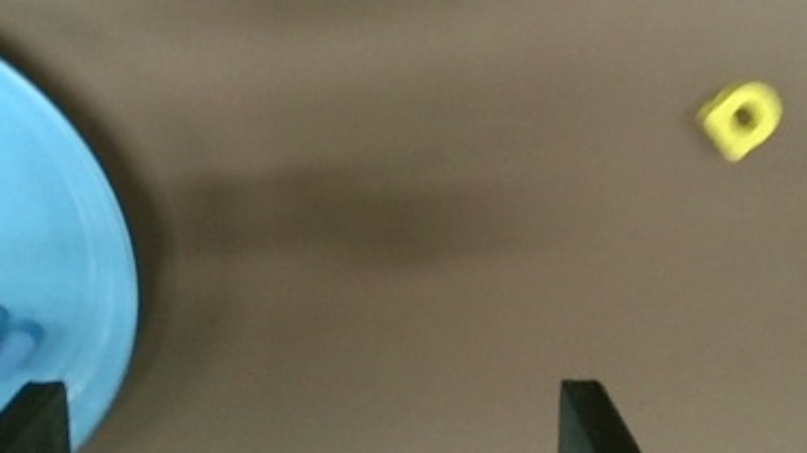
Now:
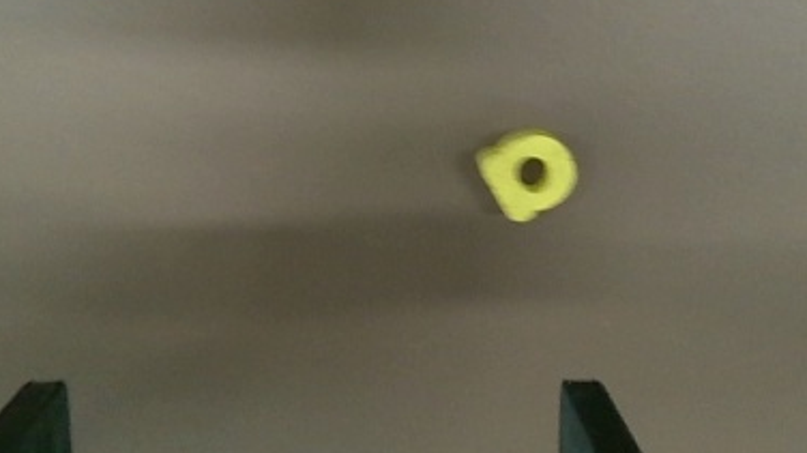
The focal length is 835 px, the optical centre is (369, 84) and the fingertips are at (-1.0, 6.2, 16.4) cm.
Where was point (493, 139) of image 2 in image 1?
[712, 94]
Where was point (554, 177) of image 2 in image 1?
[764, 116]
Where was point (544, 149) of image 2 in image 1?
[754, 95]
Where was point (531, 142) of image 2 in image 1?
[743, 91]
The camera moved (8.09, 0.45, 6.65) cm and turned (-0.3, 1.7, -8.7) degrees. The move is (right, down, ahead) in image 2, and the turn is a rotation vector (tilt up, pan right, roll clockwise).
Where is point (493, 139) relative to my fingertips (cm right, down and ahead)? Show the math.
Match in image 1: (712, 94)
Lens distortion: small
Without the rotation = (712, 94) rotated by (0.3, -1.7, 8.7) degrees = (678, 139)
Parallax in x = 678 - 493 = 185 px
Pixels from centre = 678 - 369 = 309 px
Depth = (focal length · move right - pixels from centre · move ahead) / parallax = (835 · 8.09 - 309 · 6.65) / 185 = (6755.15 - 2054.85) / 185 = 4700.3 / 185 = 25.4 cm
Right of the camera = (x - centre x) · depth / focal length = (493 - 369) · 25.4 / 835 = 3.8 cm
Down from the camera = (y - centre y) · depth / focal length = (139 - 84) · 25.4 / 835 = 1.7 cm
Offset = (right, down, depth) - fingertips = (3.8, 1.7, 25.4) - (-1.0, 6.2, 16.4) = (4.8, -4.5, 9.0) cm
Between the fingers? no
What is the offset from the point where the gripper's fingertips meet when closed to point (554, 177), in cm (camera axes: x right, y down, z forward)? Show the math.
Match in image 1: (764, 116)
Lens distortion: small
Without the rotation = (764, 116) rotated by (0.3, -1.7, 8.7) degrees = (725, 168)
Parallax in x = 725 - 554 = 171 px
Pixels from centre = 725 - 369 = 356 px
Depth = (focal length · move right - pixels from centre · move ahead) / parallax = (835 · 8.09 - 356 · 6.65) / 171 = (6755.15 - 2367.4) / 171 = 4387.75 / 171 = 25.7 cm
Right of the camera = (x - centre x) · depth / focal length = (554 - 369) · 25.7 / 835 = 5.7 cm
Down from the camera = (y - centre y) · depth / focal length = (177 - 84) · 25.7 / 835 = 2.9 cm
Offset = (right, down, depth) - fingertips = (5.7, 2.9, 25.7) - (-1.0, 6.2, 16.4) = (6.7, -3.3, 9.3) cm
Between the fingers? no
